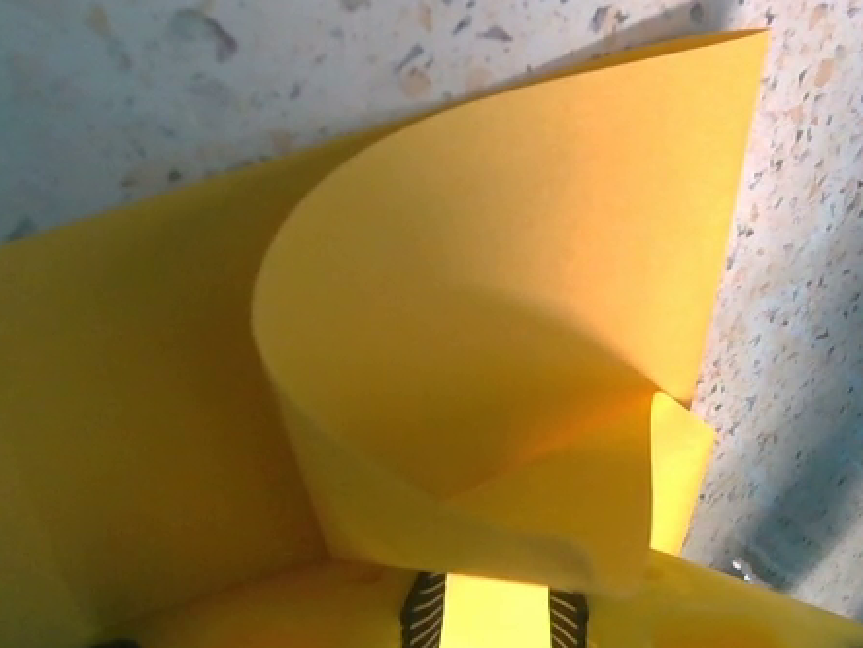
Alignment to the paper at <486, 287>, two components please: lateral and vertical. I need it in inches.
0.0 left, 1.5 up
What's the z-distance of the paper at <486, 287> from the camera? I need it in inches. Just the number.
3.0
